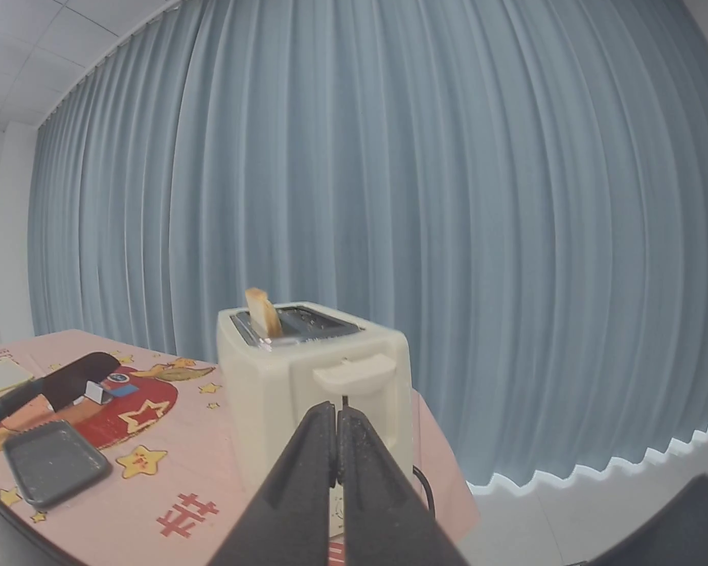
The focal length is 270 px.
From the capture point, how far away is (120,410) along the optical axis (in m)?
0.293

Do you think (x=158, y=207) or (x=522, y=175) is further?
(x=158, y=207)

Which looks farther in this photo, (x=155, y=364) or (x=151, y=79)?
(x=151, y=79)

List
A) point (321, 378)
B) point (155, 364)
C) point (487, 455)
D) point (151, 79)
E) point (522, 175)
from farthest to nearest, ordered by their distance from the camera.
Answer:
point (151, 79), point (487, 455), point (522, 175), point (155, 364), point (321, 378)

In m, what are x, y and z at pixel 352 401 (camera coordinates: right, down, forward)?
(0.000, 0.072, 0.154)

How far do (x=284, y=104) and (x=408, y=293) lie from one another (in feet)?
2.875

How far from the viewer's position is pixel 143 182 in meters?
1.103

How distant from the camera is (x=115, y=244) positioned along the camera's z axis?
4.095 ft

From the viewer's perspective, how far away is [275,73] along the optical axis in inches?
36.45

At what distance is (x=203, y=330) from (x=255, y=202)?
0.643 meters

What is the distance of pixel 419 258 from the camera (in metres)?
0.911

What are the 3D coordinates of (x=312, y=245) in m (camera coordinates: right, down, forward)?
(-0.152, -0.136, 0.960)

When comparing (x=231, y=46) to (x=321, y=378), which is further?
(x=231, y=46)

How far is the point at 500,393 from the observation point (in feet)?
2.823

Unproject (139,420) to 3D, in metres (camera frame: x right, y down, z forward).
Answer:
(-0.298, 0.199, 0.283)

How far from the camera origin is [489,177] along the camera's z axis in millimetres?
808

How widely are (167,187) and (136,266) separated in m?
0.495

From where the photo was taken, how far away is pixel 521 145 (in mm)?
769

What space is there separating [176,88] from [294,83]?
2.416 feet

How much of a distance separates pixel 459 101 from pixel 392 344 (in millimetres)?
982

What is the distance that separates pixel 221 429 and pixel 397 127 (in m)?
0.979

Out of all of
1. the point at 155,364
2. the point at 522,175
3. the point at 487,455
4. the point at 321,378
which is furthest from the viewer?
the point at 487,455

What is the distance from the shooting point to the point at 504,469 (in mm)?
899
